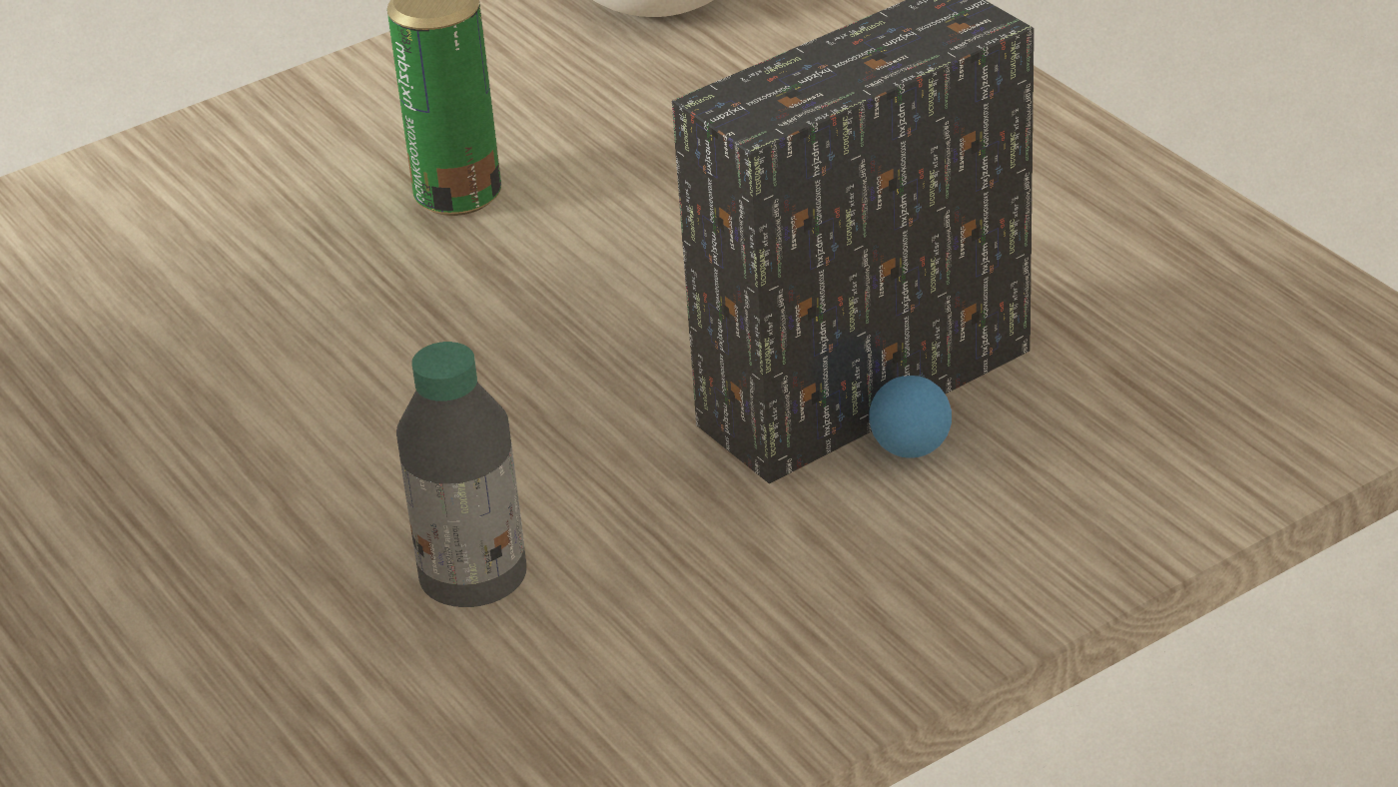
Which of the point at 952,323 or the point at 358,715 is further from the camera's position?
the point at 952,323

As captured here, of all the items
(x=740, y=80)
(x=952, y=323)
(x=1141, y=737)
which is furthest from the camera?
(x=1141, y=737)

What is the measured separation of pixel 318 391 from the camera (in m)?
1.584

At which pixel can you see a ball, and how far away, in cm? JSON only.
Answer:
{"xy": [910, 416], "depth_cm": 147.9}

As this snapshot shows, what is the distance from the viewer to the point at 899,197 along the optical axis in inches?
57.13

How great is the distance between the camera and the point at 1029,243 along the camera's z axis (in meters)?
1.529

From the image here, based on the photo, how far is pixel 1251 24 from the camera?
10.691ft

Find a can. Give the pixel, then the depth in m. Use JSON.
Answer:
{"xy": [445, 104], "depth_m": 1.664}

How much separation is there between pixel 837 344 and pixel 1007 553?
13.8cm

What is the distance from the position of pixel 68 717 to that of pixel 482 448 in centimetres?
23.7

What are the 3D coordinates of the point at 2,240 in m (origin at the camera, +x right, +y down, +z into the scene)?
(-0.415, -0.091, 1.723)

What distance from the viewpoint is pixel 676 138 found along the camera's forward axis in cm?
142.8

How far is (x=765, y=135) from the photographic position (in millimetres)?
1385

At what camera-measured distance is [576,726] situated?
4.466 ft

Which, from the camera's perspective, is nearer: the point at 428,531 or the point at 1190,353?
the point at 428,531

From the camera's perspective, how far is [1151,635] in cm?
142.1

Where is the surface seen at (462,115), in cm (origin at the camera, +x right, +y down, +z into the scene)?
(-13.7, -16.1, 167.2)

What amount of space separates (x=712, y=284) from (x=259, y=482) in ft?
0.877

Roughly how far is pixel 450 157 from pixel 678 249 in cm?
14.4
